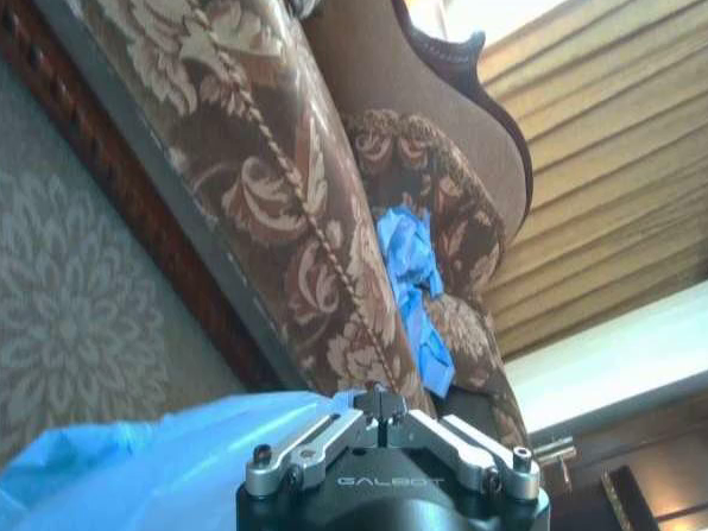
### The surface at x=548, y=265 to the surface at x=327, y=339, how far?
2.5 m

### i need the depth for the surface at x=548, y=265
2.8 m

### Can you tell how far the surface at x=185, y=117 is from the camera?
0.6 m

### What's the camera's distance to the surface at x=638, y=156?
2.4 m

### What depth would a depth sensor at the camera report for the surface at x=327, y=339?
0.8 m

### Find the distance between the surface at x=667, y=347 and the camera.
2.2 m

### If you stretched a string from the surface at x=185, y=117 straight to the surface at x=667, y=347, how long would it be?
2.7 m

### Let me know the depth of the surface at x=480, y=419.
1.3 m

